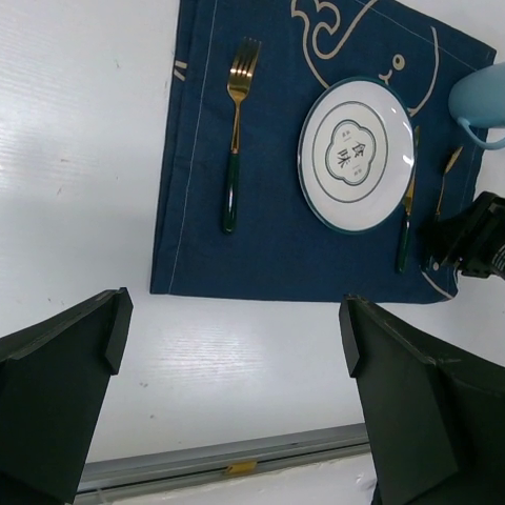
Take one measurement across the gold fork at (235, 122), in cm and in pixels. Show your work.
Physical span ≈ 18.5 cm
Opposite edges: (222, 224), (247, 38)
Apparent span = √((247 - 222)² + (224 - 38)²) = 188 px
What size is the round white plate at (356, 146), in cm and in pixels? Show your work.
Physical span ≈ 17.8 cm
Opposite edges: (356, 78), (356, 231)
Apparent span = 231 - 78 = 153 px
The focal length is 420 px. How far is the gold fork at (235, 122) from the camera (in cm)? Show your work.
Depth = focal length × physical span / apparent span = 420 × 18.5 / 188 = 41.3 cm
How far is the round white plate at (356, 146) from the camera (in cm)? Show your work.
Depth = focal length × physical span / apparent span = 420 × 17.8 / 153 = 48.9 cm
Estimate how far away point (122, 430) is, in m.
0.43
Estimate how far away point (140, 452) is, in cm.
44.5
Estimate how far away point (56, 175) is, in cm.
35.4
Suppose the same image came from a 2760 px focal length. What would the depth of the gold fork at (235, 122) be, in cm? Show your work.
Depth = focal length × physical span / apparent span = 2760 × 18.5 / 188 = 271.6 cm
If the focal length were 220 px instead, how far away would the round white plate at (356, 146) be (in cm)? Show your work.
Depth = focal length × physical span / apparent span = 220 × 17.8 / 153 = 25.6 cm
